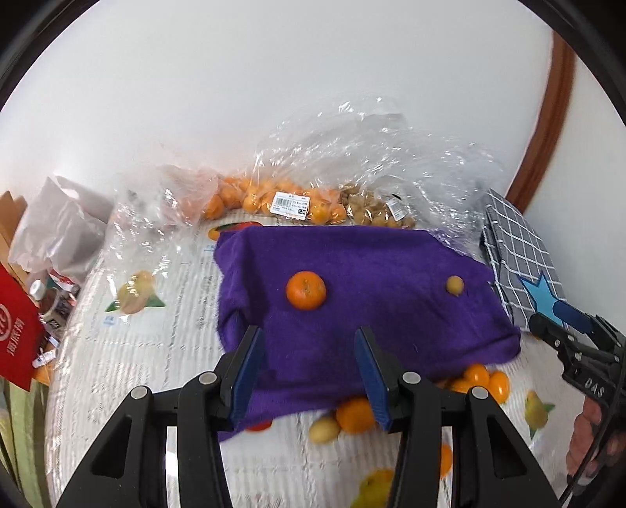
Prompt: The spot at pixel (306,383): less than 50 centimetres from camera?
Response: Yes.

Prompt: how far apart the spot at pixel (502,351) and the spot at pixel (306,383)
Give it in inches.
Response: approx 9.2 inches

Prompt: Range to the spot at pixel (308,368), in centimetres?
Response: That's 21.2 centimetres.

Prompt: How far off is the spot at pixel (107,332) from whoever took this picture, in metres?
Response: The camera is 0.200 metres from the spot at pixel (107,332).

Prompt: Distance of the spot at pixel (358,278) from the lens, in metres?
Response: The spot at pixel (358,278) sits about 0.299 metres away.

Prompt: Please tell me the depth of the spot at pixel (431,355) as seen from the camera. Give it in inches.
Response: The spot at pixel (431,355) sits about 9.0 inches away.

